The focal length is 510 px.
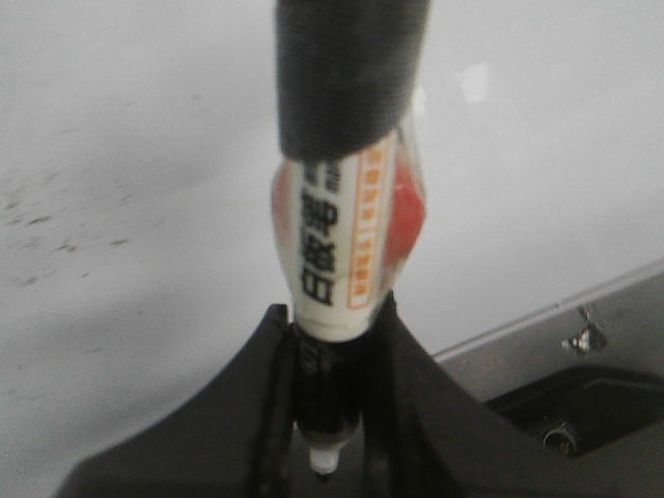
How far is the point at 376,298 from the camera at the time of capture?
0.320ft

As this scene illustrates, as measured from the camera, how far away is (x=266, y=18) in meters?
0.171

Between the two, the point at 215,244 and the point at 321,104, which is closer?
the point at 321,104

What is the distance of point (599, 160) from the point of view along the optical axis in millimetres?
279

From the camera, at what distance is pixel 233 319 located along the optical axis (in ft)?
0.899

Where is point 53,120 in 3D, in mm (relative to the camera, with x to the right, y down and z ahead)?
(-94, -35, 172)

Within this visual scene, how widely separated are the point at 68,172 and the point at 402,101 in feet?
0.511

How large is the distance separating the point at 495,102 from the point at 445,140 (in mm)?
27

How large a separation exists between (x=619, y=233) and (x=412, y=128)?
202 millimetres

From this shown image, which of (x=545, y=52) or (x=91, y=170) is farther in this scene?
(x=545, y=52)

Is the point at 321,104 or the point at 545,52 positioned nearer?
the point at 321,104

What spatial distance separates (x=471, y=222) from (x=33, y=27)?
218mm

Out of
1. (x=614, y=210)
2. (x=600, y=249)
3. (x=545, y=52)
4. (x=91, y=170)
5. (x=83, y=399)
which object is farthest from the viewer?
(x=600, y=249)

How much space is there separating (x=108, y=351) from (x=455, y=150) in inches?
7.83

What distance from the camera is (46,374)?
0.838 ft

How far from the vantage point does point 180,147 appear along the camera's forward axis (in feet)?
0.637

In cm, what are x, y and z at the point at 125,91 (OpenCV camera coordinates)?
(-7.0, -4.5, 17.3)

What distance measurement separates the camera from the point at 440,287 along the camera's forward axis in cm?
31.7

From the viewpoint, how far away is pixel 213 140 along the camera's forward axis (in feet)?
0.645

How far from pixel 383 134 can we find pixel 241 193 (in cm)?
15.2

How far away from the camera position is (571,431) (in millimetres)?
866

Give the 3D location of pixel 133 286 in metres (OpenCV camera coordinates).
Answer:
(-0.092, 0.028, 0.235)

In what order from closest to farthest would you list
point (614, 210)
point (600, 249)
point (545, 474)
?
point (545, 474) → point (614, 210) → point (600, 249)
